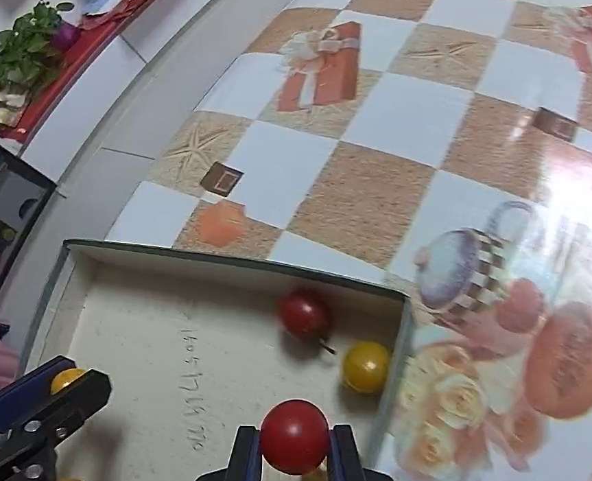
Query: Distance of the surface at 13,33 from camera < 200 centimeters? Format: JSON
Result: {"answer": true}
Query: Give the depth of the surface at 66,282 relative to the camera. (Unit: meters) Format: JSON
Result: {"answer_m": 0.237}
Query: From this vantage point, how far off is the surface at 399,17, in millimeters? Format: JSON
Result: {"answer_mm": 288}
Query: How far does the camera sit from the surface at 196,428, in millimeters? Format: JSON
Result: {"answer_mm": 185}
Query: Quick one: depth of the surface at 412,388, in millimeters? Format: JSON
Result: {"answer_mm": 167}
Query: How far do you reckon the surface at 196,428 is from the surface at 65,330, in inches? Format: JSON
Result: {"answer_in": 4.7}
